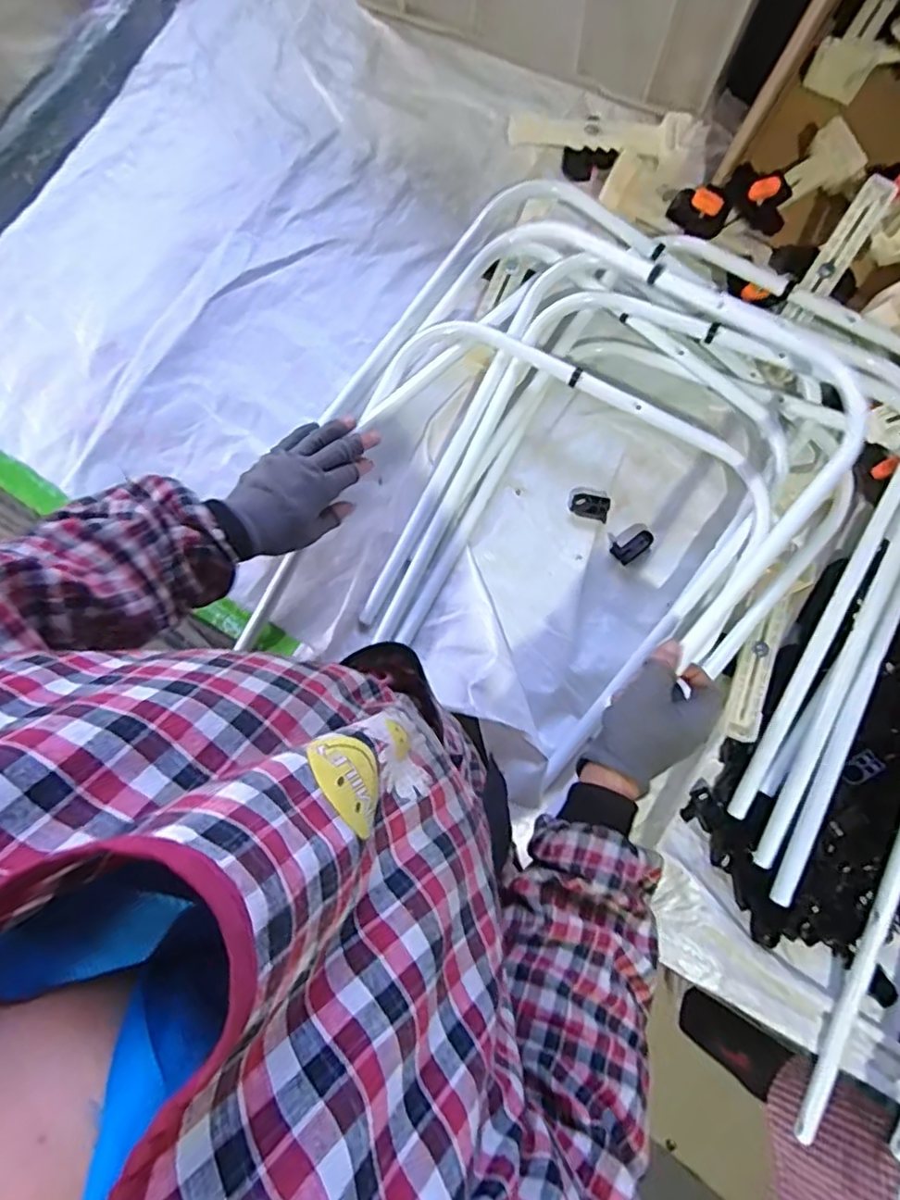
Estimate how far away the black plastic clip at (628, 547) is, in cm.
66.8
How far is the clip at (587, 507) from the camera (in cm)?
67.5
